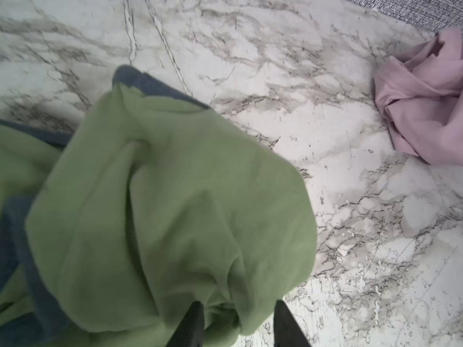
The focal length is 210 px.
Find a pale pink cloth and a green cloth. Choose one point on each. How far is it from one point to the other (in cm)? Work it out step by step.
Pale pink cloth: at (454, 89), depth ≈ 28.8 cm
Green cloth: at (122, 228), depth ≈ 9.7 cm
Difference across the image ≈ 37.8 cm
Depth difference = 28.8 - 9.7 = 19.1 cm
Straight-line distance = sqrt(difference across the image^2 + depth difference^2) = sqrt(37.8^2 + 19.1^2) = 42.4 cm
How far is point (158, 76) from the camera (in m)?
0.223
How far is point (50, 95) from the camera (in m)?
0.185
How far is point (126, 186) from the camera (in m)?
0.102
